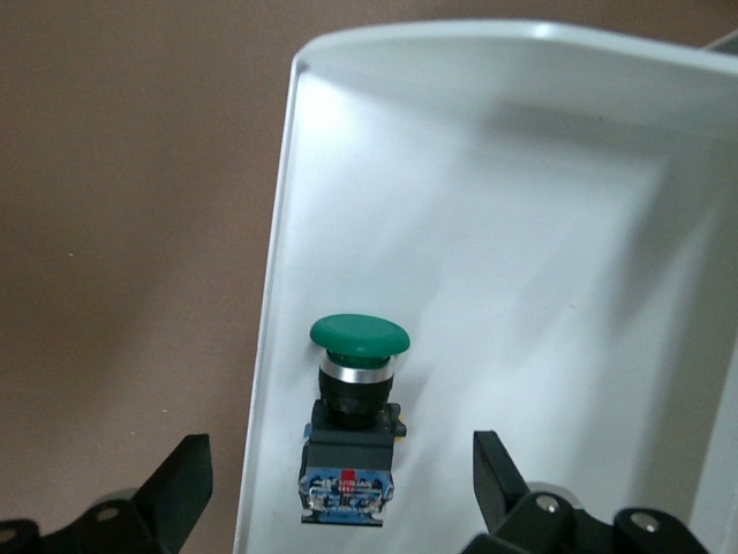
Now determine: pixel <257, 137> or pixel <656, 180>, which is farther from the camera? Reply in plain English.
Answer:
As for pixel <257, 137> and pixel <656, 180>, the farther away is pixel <257, 137>.
What depth does the camera see pixel <589, 201> at (cm)? Reply in plain English.
Answer:
The distance between the camera and pixel <589, 201> comes out to 19.5 centimeters.
I want to know how far pixel <497, 165> is from pixel <283, 438>. Give it in cm. Reply in plain English.
Answer:
A string stretched from pixel <497, 165> to pixel <283, 438> would measure 15.3 centimeters.
Straight-line distance, pixel <257, 137> to pixel <589, 201> (cm)? Reply in plain English.
Answer:
The vector from pixel <257, 137> to pixel <589, 201> has a length of 18.0 centimeters.
Need to know the nearer one: pixel <283, 438> or pixel <1, 178>. Reply in plain English.
Answer:
Comparing how far pixel <283, 438> and pixel <1, 178> are from the camera, the nearer is pixel <283, 438>.
